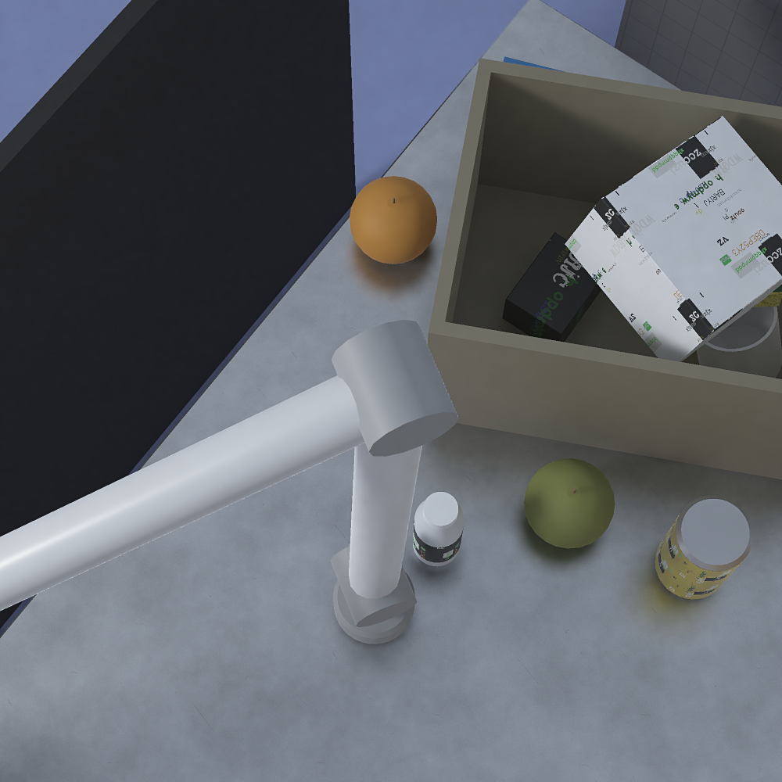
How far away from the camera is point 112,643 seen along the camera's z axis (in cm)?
150.0

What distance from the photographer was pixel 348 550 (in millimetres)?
1405

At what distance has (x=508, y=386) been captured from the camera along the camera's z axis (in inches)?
57.12

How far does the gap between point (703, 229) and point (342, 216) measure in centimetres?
121.5

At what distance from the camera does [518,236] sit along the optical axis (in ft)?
5.350

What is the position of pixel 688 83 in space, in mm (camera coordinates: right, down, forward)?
(396, -409, 2218)

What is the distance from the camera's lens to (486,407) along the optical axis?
4.962ft

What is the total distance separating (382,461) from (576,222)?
2.182 feet

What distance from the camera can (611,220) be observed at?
136.9cm

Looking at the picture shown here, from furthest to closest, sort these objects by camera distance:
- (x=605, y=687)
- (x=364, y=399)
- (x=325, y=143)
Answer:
1. (x=325, y=143)
2. (x=605, y=687)
3. (x=364, y=399)

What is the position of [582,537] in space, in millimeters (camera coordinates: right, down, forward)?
(170, 130, 1479)

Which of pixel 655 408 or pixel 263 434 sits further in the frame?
pixel 655 408

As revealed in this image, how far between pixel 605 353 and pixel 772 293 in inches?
7.98

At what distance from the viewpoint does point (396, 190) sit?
1566 millimetres

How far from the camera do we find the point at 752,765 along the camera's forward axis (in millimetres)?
1467

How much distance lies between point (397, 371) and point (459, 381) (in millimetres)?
520

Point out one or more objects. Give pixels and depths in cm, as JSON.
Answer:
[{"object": "bottle", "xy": [438, 529], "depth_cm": 142.9}]
